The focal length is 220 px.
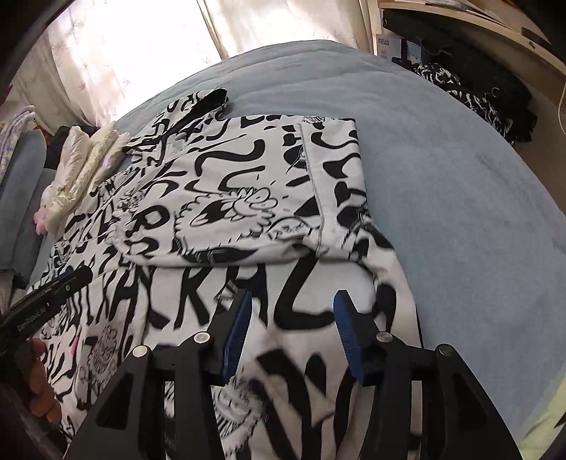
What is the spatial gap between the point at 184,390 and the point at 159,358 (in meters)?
0.02

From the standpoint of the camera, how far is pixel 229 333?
0.08 metres

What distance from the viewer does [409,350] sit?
64 millimetres

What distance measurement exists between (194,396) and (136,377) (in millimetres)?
23

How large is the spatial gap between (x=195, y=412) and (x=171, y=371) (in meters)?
0.02

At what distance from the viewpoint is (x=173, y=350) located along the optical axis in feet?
0.22

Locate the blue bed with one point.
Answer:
[460,198]

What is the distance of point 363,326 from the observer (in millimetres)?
81

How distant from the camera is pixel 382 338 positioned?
0.07m

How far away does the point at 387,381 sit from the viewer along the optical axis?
51mm

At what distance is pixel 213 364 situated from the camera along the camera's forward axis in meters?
0.06

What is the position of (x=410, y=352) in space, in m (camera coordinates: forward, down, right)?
(0.063, 0.044, 0.048)

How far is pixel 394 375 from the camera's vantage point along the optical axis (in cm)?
5.3

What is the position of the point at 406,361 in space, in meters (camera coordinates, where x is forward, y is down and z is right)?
(0.058, 0.044, 0.043)
